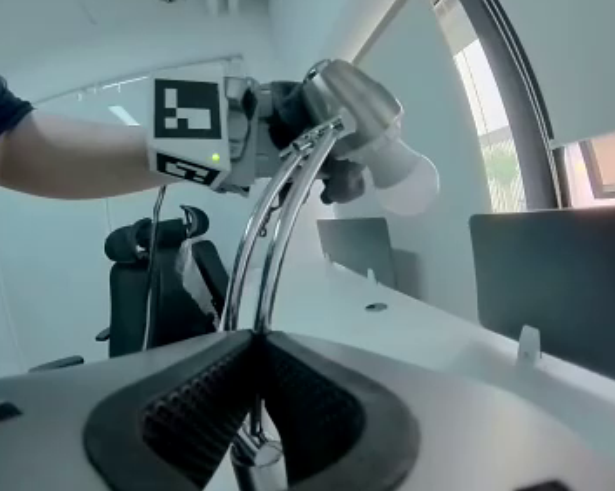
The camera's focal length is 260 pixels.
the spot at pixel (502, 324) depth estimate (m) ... 0.468
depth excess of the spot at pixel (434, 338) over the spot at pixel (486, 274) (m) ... 0.083
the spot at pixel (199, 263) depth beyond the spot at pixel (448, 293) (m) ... 0.455
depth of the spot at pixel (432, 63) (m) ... 0.679
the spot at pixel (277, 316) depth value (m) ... 0.940
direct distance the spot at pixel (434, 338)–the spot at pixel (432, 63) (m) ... 0.779
